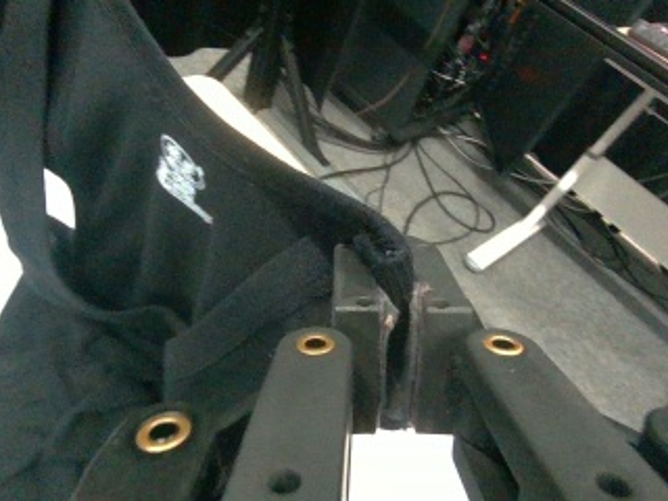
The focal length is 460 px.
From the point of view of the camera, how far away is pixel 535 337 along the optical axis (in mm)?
1410

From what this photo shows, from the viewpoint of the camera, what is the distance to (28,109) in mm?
172

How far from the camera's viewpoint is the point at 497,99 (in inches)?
72.84

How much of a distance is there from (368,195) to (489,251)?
45.9cm

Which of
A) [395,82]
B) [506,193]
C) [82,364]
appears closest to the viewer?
[82,364]

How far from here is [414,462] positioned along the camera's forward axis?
36.8cm

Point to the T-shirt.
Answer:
[124,282]

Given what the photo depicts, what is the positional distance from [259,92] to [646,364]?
1.647 metres

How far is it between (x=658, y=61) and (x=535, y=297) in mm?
786

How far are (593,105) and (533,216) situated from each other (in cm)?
58.0

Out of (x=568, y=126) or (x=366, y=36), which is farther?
(x=568, y=126)

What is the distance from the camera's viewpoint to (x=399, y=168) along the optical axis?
5.757 ft

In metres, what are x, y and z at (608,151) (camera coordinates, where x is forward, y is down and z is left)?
(1.538, -0.340, -0.941)

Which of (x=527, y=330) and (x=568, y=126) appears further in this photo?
(x=568, y=126)

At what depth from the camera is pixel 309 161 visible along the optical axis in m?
1.604

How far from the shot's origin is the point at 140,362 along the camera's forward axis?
271 mm

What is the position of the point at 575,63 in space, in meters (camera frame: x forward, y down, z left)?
(1.423, -0.593, -0.765)

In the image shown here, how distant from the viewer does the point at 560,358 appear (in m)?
1.389
